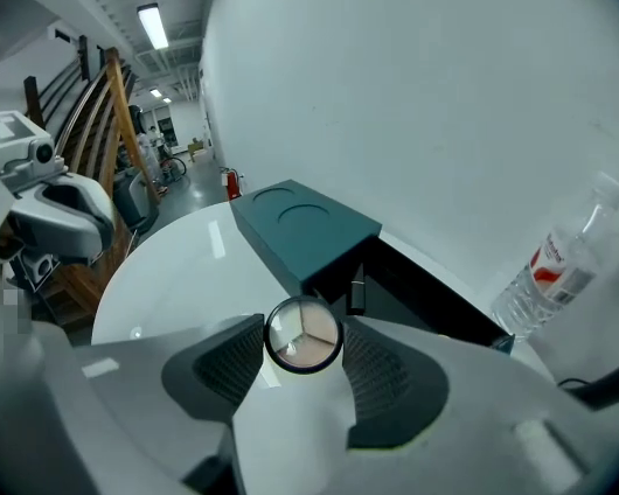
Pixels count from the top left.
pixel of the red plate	No red plate visible.
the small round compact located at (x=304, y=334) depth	107 mm.
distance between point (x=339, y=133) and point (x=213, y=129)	3033 mm.
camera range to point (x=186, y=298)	245 mm.
